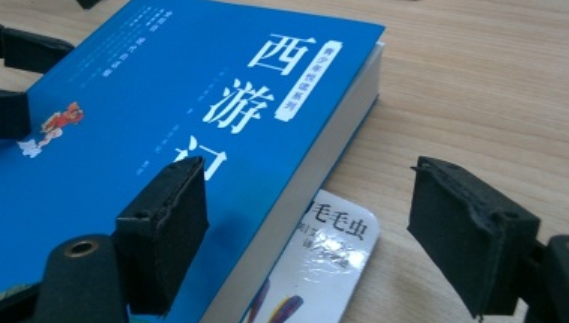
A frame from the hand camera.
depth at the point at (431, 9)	20.3cm
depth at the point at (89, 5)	31.3cm
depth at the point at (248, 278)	11.3cm
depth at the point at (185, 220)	7.4cm
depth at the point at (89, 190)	12.8cm
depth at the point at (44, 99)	17.0cm
